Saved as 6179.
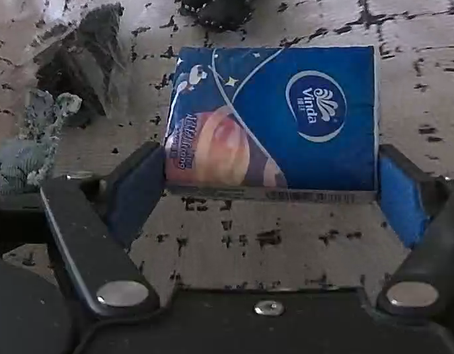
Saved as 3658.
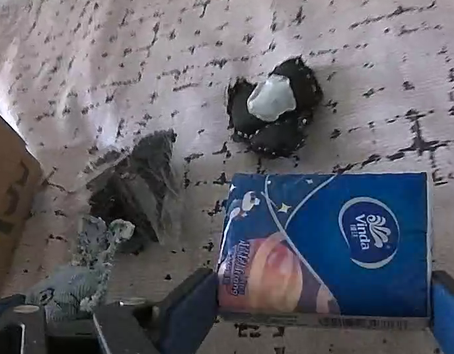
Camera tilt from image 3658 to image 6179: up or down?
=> down
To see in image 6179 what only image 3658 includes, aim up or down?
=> up
